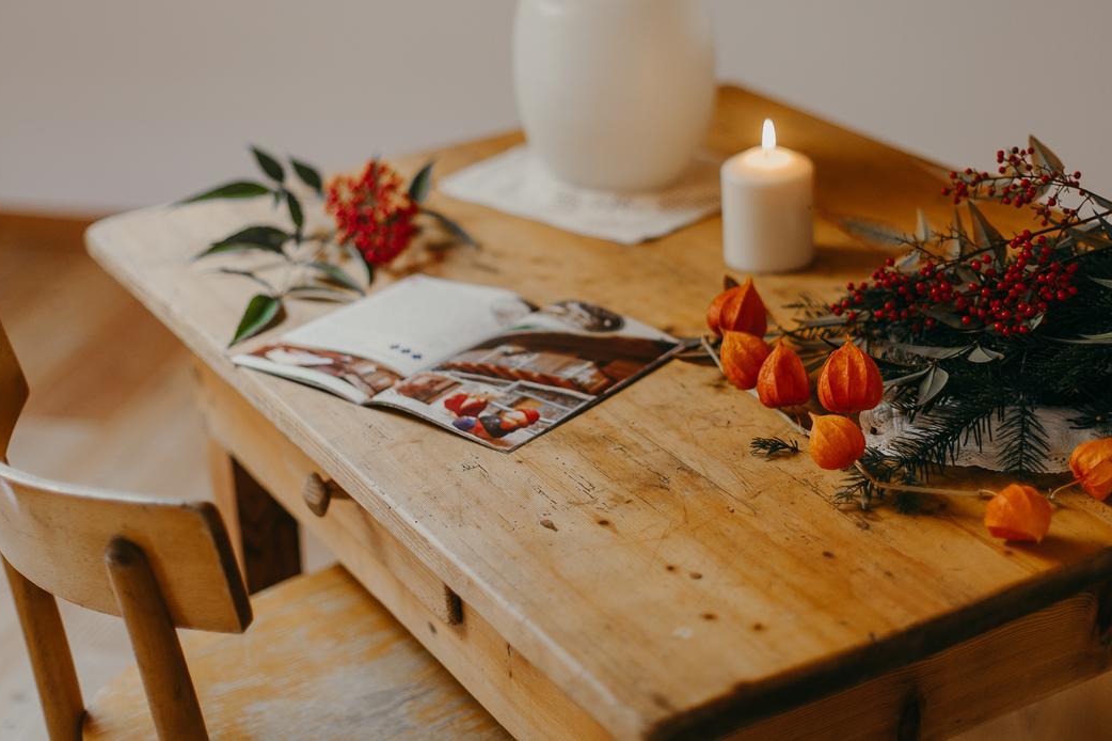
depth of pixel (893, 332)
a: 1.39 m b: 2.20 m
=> a
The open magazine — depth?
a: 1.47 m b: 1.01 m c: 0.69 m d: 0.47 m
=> a
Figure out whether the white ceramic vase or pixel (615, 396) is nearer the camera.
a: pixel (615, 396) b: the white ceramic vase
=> a
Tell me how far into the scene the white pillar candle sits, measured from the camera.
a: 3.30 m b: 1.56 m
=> b
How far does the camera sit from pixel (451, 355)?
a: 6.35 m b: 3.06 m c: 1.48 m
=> c
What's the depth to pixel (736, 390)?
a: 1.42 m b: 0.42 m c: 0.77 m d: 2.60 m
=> a
